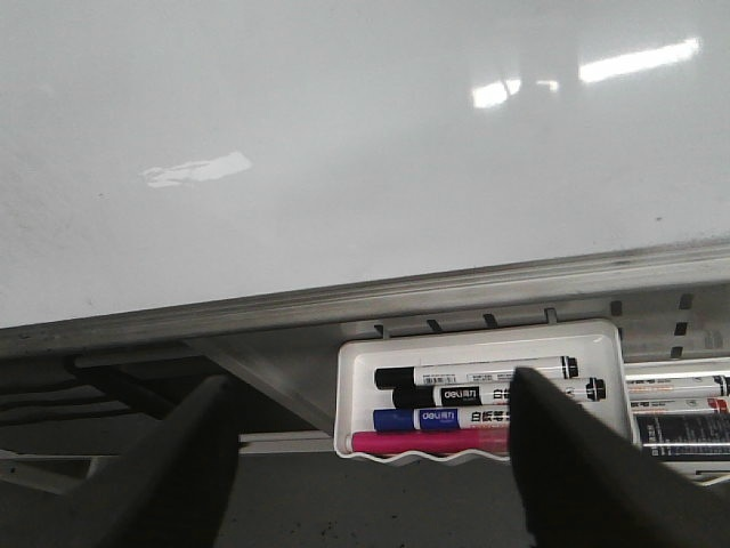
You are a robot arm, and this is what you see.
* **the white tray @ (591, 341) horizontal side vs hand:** Right.
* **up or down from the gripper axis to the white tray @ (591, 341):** Down.
